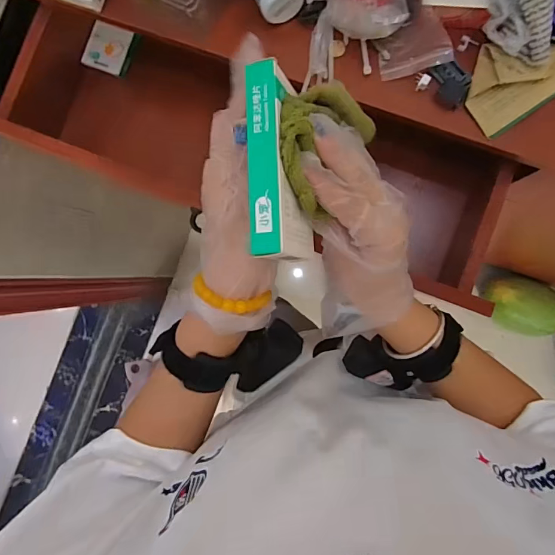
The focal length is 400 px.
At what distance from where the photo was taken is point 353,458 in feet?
0.867

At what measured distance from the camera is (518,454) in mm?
276

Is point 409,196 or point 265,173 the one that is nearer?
point 265,173

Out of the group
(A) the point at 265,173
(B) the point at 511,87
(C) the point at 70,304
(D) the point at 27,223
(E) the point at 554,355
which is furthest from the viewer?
(E) the point at 554,355

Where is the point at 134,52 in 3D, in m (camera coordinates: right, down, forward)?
(-0.213, -0.348, 0.623)

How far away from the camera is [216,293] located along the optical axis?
0.886 ft

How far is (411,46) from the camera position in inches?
16.60

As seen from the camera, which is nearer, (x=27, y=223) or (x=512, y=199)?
(x=27, y=223)

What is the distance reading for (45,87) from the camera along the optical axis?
60.4 cm

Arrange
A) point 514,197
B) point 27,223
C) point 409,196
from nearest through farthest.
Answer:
1. point 409,196
2. point 27,223
3. point 514,197

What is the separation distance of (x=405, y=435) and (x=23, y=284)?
0.748 metres

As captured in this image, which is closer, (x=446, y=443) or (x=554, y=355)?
(x=446, y=443)

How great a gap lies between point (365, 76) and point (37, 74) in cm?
45.8

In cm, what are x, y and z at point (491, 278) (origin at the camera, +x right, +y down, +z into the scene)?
(72.0, -0.3, 128.1)

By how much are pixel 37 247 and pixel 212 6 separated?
530mm

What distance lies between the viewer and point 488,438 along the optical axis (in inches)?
11.53

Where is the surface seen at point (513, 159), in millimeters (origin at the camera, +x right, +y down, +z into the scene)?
(288, -144, 453)

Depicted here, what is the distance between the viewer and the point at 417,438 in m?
0.278

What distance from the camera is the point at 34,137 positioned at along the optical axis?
0.571 meters

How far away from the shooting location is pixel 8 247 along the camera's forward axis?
72.0 centimetres

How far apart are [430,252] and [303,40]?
34.7 cm

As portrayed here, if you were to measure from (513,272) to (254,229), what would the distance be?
132.0 cm

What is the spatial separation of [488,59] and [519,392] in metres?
0.357
